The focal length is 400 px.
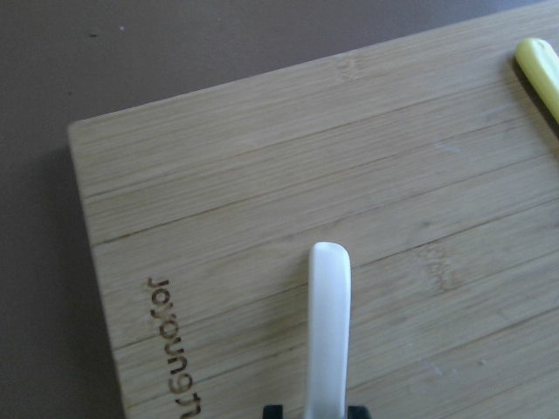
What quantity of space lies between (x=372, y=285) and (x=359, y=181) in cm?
4.9

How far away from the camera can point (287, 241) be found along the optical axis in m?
0.18

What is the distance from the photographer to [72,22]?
231mm

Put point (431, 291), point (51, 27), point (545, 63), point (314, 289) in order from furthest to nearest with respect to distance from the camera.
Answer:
1. point (51, 27)
2. point (545, 63)
3. point (431, 291)
4. point (314, 289)

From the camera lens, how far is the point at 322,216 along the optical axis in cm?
18.4

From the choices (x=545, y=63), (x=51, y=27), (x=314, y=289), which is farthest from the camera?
(x=51, y=27)

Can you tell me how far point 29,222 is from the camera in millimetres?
192

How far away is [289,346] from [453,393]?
70 millimetres

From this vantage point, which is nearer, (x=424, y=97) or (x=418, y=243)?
(x=418, y=243)

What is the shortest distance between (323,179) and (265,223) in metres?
0.03

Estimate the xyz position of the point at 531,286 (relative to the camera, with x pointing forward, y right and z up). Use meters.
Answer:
(0.179, 0.112, -0.035)

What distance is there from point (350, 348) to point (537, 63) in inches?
6.74

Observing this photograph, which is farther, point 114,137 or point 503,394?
point 114,137

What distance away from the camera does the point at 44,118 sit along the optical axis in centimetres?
21.0

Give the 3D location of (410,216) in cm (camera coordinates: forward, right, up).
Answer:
(18.7, 6.0, -0.4)

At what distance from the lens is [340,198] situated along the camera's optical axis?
0.614 ft

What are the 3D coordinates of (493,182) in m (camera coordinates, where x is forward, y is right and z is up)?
(0.194, 0.102, 0.012)

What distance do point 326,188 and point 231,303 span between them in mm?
68

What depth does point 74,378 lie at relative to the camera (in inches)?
6.73

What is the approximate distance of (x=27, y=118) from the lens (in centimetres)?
20.9

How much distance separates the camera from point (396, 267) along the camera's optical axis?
179 mm

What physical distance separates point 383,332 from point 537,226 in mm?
90
